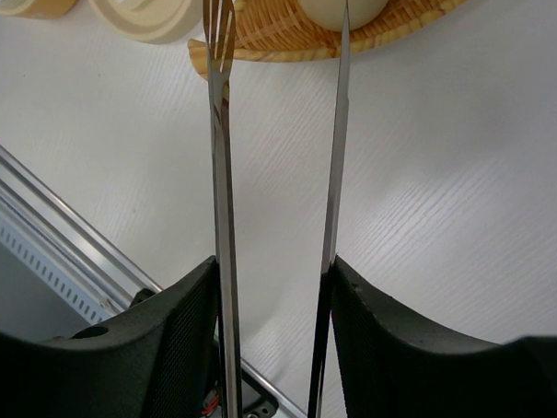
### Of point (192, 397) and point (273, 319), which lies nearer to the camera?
point (192, 397)

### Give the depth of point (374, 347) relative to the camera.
7.8 centimetres

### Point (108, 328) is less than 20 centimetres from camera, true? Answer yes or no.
yes

